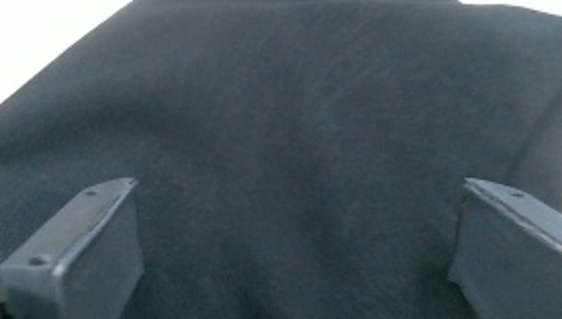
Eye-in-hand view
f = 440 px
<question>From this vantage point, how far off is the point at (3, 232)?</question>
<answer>approx. 13.3 cm</answer>
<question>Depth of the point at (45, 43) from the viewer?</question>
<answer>approx. 19.0 cm</answer>
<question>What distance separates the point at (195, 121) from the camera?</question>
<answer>approx. 15.0 cm</answer>
